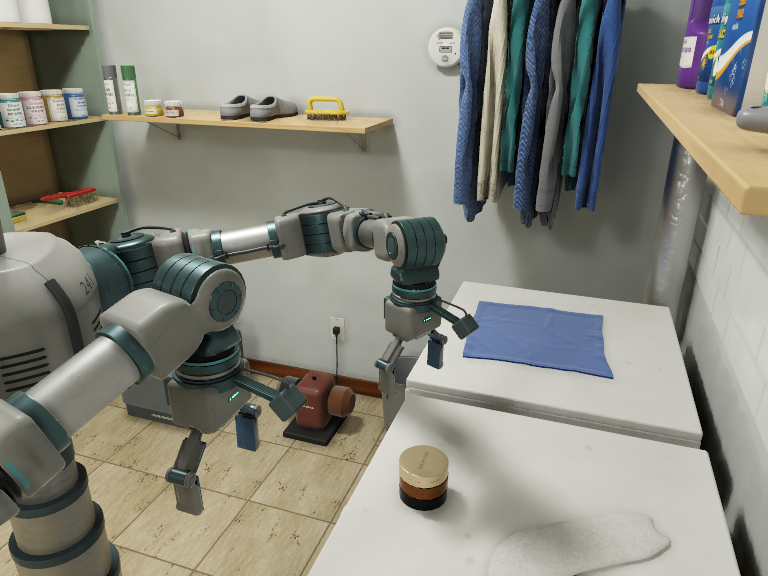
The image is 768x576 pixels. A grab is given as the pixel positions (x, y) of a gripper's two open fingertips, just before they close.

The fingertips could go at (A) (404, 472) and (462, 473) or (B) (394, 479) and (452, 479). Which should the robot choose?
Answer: B

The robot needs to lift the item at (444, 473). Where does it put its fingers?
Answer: [[394, 474], [452, 478]]

